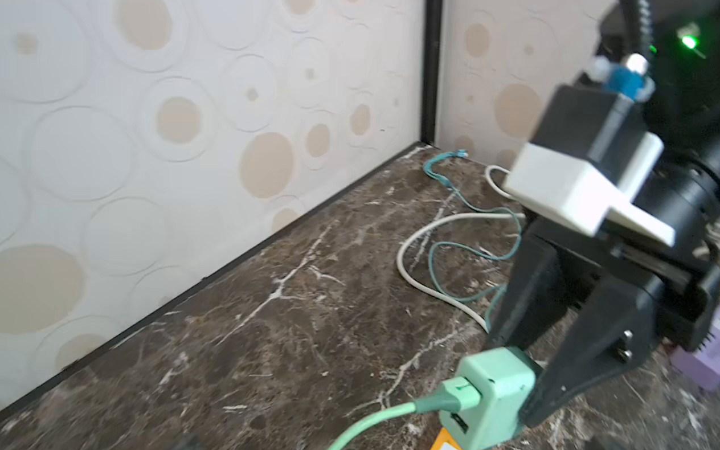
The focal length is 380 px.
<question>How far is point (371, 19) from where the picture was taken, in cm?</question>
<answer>approx. 70.5 centimetres</answer>
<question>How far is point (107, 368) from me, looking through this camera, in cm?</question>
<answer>approx. 49.6 centimetres</answer>
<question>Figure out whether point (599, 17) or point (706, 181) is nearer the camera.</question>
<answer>point (706, 181)</answer>
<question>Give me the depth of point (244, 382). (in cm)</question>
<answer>approx. 46.3 centimetres</answer>
